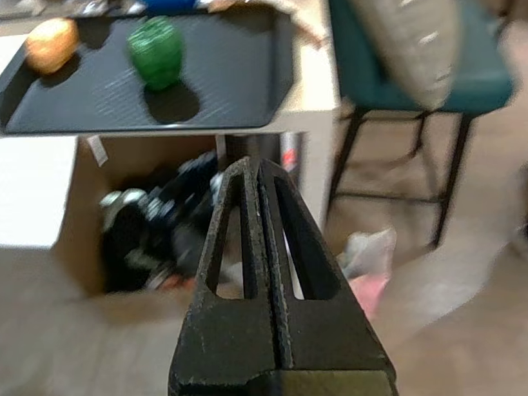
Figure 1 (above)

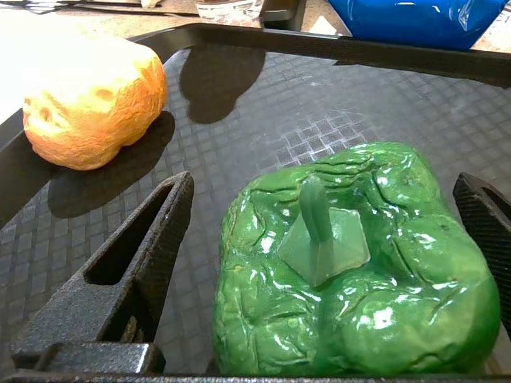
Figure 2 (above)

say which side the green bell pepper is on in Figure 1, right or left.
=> Left.
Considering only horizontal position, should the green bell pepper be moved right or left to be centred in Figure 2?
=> Left.
